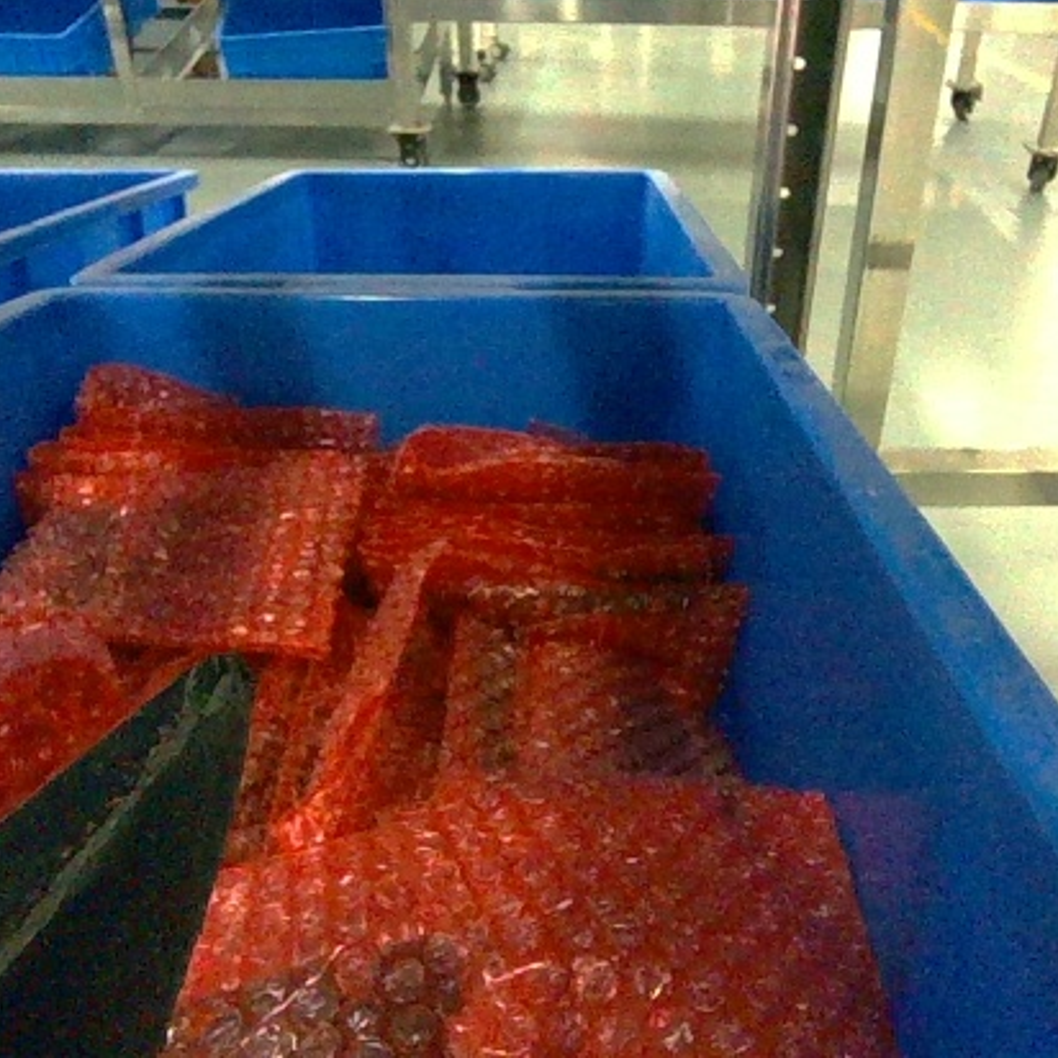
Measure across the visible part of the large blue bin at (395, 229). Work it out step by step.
Actual span ~ 34.7 cm
Edge pixels: (173, 228), (710, 231)
Span in pixels = sqrt((710 - 173)**2 + (231 - 228)**2) = 537 px
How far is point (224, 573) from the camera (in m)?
0.377
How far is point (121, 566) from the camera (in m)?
0.386
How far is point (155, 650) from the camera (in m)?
0.344
